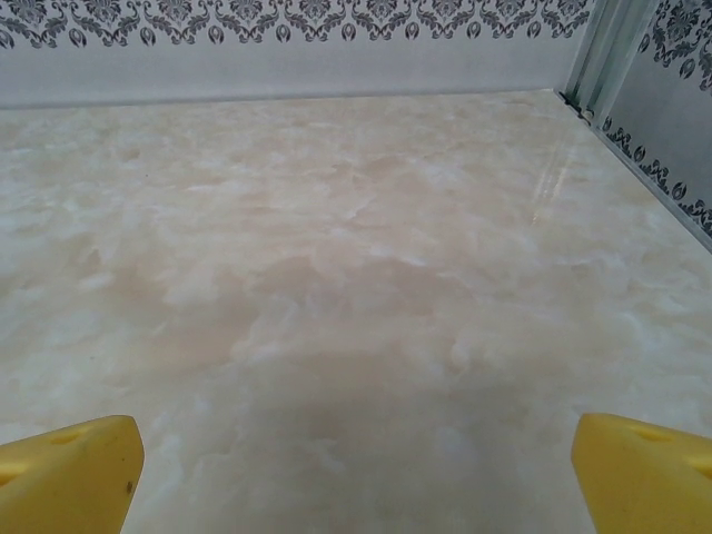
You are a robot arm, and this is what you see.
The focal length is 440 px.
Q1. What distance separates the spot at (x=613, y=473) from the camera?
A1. 8 centimetres or so.

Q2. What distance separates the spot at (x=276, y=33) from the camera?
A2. 39 centimetres or so.

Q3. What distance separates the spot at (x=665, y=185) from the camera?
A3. 37 centimetres or so.

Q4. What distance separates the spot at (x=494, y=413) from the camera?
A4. 19 centimetres or so.

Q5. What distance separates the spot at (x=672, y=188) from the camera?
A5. 36 centimetres or so.

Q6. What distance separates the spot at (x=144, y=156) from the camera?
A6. 33 centimetres or so.

